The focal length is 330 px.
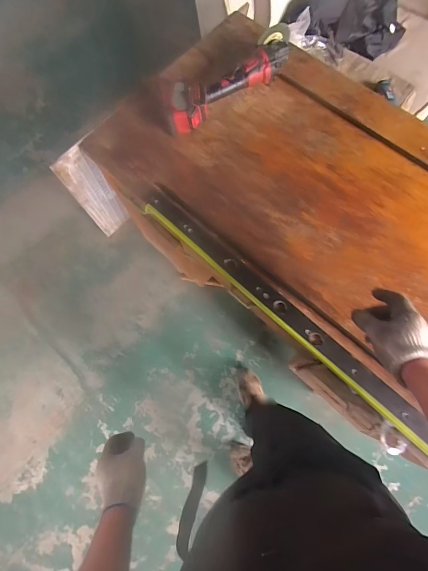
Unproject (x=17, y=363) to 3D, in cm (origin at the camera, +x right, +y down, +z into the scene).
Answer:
(-92.7, 36.6, 153.6)

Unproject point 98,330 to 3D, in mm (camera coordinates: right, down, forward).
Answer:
(-558, 214, 1563)

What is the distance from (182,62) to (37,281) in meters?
1.231

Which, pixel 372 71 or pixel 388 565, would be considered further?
pixel 372 71

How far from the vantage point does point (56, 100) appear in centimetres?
196.9

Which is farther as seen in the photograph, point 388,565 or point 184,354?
point 184,354

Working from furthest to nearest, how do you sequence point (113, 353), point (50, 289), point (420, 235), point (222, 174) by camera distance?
point (50, 289) → point (113, 353) → point (222, 174) → point (420, 235)

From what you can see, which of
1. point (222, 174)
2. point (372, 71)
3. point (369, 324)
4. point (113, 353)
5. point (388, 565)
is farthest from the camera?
point (113, 353)

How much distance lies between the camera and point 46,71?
1.925 metres

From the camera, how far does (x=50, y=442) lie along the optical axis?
4.626ft

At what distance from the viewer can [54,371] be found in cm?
147.1

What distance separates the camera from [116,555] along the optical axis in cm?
46.4

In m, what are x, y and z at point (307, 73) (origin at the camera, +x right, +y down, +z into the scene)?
(0.260, -0.589, 0.902)

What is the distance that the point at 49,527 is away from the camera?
133.2 centimetres

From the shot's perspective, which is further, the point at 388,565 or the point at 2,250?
the point at 2,250

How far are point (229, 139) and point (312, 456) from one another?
0.767 metres

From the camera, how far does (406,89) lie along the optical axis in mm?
1136

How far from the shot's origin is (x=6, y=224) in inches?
65.05

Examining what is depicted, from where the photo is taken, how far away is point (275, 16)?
1.197 metres

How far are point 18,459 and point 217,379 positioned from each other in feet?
2.997

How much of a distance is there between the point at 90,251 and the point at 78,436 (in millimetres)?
864

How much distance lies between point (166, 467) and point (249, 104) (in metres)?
1.350

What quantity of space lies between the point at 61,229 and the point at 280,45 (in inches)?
51.04
